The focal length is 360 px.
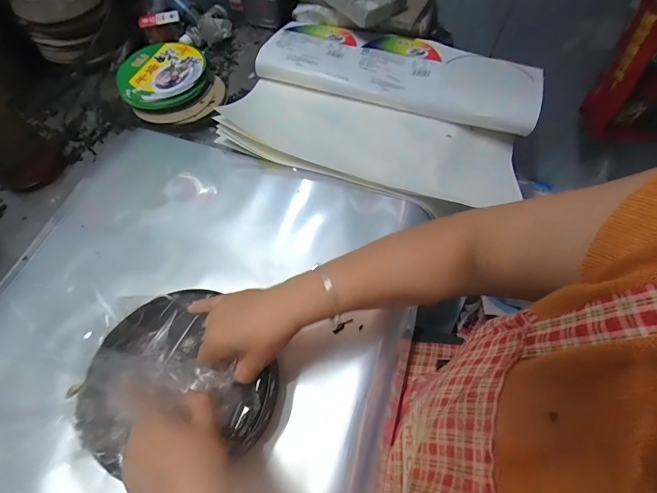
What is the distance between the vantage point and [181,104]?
0.594 meters

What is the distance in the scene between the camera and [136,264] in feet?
1.900

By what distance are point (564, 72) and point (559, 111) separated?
160 mm

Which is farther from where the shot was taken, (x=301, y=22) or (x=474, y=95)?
(x=301, y=22)

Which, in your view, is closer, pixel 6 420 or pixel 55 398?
pixel 6 420

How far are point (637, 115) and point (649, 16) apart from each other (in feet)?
0.610

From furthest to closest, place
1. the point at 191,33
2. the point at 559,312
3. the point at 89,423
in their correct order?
the point at 191,33
the point at 89,423
the point at 559,312

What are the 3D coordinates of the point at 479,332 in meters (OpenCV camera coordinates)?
(0.129, 0.073, 0.303)

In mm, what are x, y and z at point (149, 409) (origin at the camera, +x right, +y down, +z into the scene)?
(-155, 141, 307)

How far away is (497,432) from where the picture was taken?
20.6 cm

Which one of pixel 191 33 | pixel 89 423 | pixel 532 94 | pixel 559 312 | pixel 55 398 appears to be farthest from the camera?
pixel 191 33

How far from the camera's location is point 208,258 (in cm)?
61.1

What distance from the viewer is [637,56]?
0.617m

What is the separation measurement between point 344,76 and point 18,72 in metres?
0.595

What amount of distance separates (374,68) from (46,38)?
0.587m

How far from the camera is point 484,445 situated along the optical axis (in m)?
0.210

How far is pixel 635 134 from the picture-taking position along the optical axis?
723mm

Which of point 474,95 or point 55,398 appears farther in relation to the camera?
point 474,95

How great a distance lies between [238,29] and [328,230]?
1.593ft

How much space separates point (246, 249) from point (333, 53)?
382 mm

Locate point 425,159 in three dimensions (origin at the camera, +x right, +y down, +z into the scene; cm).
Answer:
(15.7, -14.1, 57.7)

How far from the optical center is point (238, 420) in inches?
13.54

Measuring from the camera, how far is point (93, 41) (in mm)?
645
